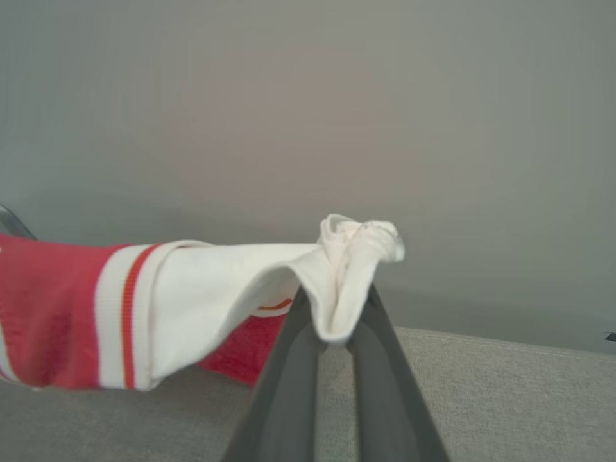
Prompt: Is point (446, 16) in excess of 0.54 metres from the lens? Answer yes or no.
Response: no

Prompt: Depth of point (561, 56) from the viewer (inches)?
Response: about 8.7 inches

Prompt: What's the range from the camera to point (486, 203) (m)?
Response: about 0.323 metres

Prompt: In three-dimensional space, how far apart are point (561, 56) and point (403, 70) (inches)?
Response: about 4.6 inches

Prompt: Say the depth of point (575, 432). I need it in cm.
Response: about 19.0 centimetres

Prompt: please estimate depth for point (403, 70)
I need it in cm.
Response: about 25.5 centimetres

